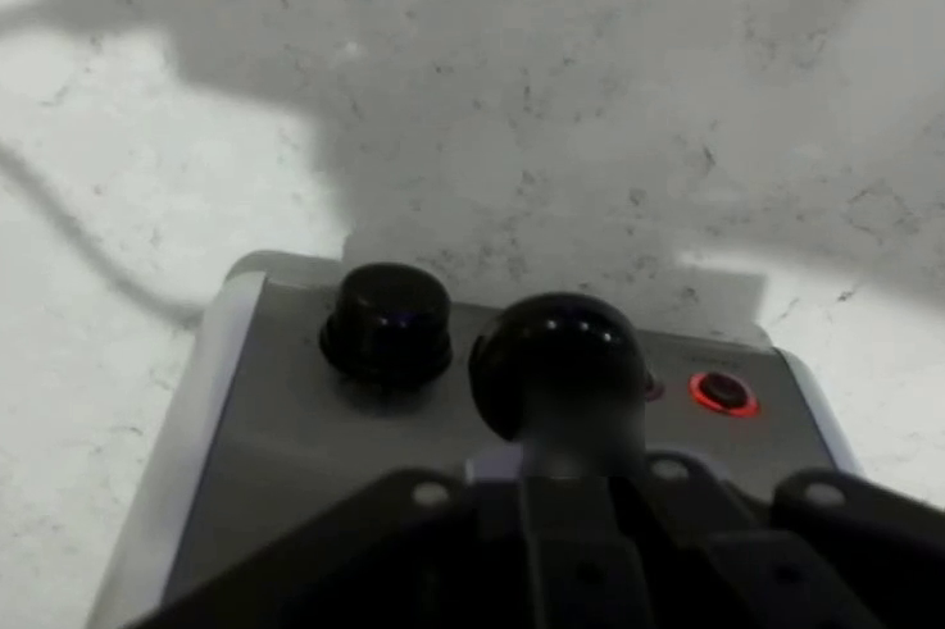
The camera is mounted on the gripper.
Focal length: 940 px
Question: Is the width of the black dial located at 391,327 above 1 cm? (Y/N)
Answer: Y.

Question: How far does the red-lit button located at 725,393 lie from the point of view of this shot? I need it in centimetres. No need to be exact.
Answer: 21

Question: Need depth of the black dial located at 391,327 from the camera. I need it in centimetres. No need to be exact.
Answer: 20

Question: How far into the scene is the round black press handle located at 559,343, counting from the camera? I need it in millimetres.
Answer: 168

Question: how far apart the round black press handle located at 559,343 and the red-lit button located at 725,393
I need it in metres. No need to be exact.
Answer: 0.06

